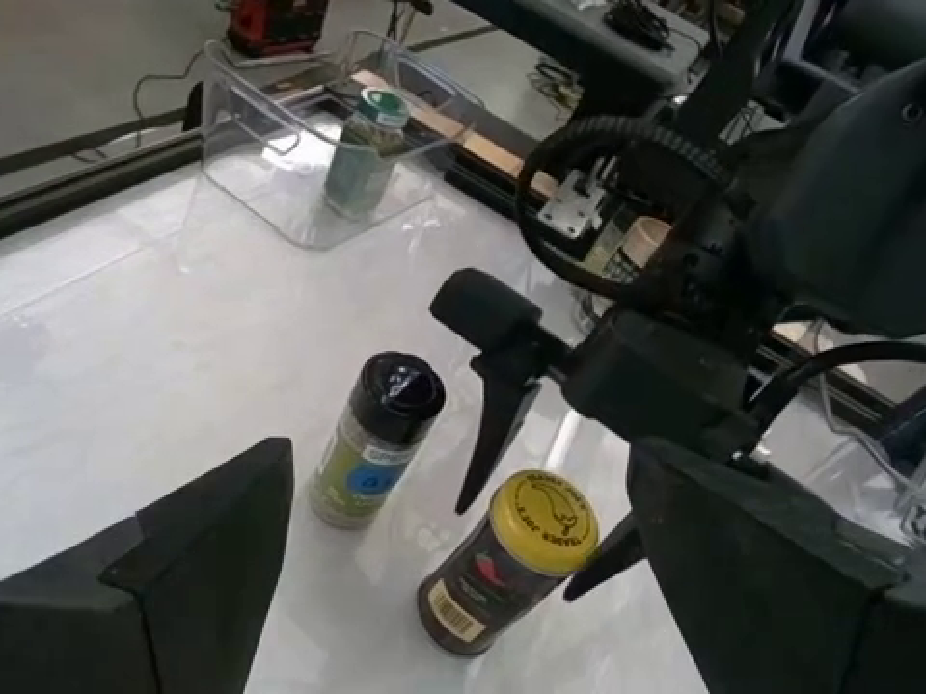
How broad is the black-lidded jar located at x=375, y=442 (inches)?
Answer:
Close to 1.6 inches.
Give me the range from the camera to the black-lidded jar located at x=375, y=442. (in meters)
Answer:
It's 0.308 meters away.
